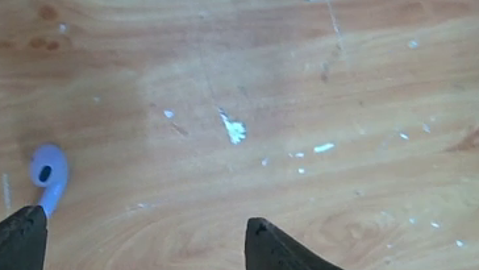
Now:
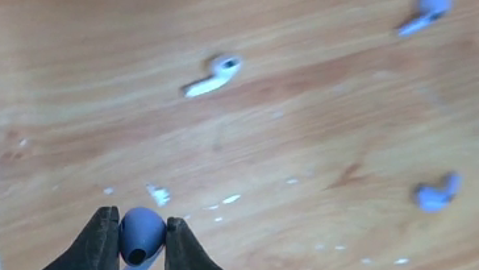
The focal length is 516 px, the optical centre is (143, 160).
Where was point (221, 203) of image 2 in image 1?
[310, 151]
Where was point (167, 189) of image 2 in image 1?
[246, 122]
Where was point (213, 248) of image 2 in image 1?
[289, 205]
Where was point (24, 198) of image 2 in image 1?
[53, 107]
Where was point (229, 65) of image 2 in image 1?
out of view
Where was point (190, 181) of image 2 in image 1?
[278, 116]
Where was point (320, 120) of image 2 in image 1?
[465, 61]
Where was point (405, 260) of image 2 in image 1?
out of view
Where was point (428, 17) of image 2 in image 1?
out of view
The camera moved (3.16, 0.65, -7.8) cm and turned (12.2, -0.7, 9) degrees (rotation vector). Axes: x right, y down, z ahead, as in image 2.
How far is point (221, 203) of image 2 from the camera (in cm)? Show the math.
Match in image 1: (310, 151)
Lens distortion: small
Without the rotation = (310, 151) rotated by (-12.2, 0.7, -9) degrees = (325, 235)
Parallax in x = 325 − 221 = 104 px
Pixels from centre = 325 − 143 = 182 px
Depth = (focal length × move right − pixels from centre × move ahead) / parallax = (516 × 3.16 − 182 × (-7.8)) / 104 = (1630.56 − (-1419.6)) / 104 = 3050.16 / 104 = 29.3 cm
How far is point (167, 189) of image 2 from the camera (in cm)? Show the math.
Match in image 1: (246, 122)
Lens distortion: small
Without the rotation = (246, 122) rotated by (-12.2, 0.7, -9) degrees = (254, 216)
Parallax in x = 254 − 167 = 87 px
Pixels from centre = 254 − 143 = 111 px
Depth = (focal length × move right − pixels from centre × move ahead) / parallax = (516 × 3.16 − 111 × (-7.8)) / 87 = (1630.56 − (-865.8)) / 87 = 2496.36 / 87 = 28.7 cm
